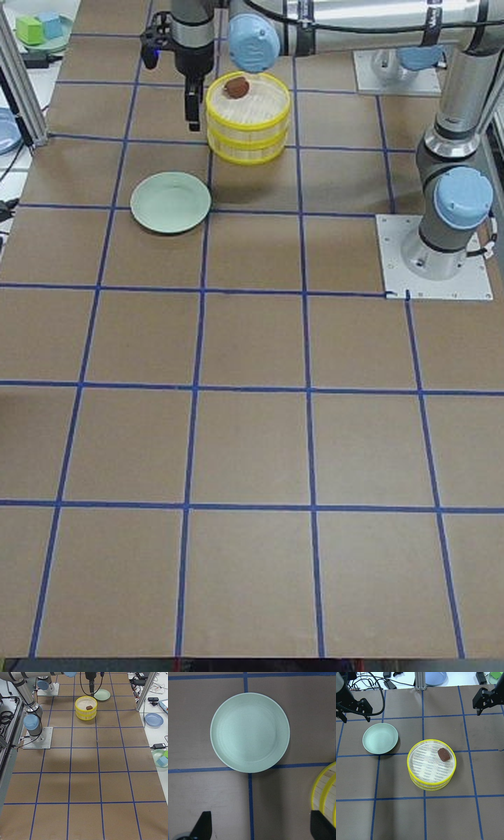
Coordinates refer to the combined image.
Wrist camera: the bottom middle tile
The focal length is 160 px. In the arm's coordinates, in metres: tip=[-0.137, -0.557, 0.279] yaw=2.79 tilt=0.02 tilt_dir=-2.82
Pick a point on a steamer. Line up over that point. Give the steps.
Steamer: pixel (335, 794)
Where the gripper would land: (250, 769)
Offset right in the picture ≈ 0.182 m
Offset up in the picture ≈ -0.043 m
Picture right, in the arm's axes = (cos(yaw), sin(yaw)) = (cos(2.79), sin(2.79)) = (-0.939, 0.344)
Picture up, in the arm's axes = (-sin(yaw), cos(yaw)) = (-0.344, -0.939)
Move = offset right * picture right + offset up * picture up = 0.182 * (-0.939, 0.344) + (-0.043) * (-0.344, -0.939) = (-0.156, 0.103) m
Goal = tip + move = (-0.137, -0.557) + (-0.156, 0.103) = (-0.293, -0.454) m
Distance to move = sqrt((-0.156)^2 + 0.103^2) = 0.187 m
Lined up before moving (within 0.02 m)? 0.187 >= 0.02, so no
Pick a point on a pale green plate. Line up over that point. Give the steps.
Pale green plate: pixel (250, 732)
Where the gripper would land: (250, 769)
Offset right in the picture ≈ 0.000 m
Offset up in the picture ≈ 0.097 m
Picture right, in the arm's axes = (cos(yaw), sin(yaw)) = (cos(2.79), sin(2.79)) = (-0.939, 0.344)
Picture up, in the arm's axes = (-sin(yaw), cos(yaw)) = (-0.344, -0.939)
Move = offset right * picture right + offset up * picture up = 0.000 * (-0.939, 0.344) + 0.097 * (-0.344, -0.939) = (-0.033, -0.091) m
Goal = tip + move = (-0.137, -0.557) + (-0.033, -0.091) = (-0.170, -0.648) m
Distance to move = sqrt((-0.033)^2 + (-0.091)^2) = 0.097 m
Lined up before moving (within 0.02 m)? 0.097 >= 0.02, so no
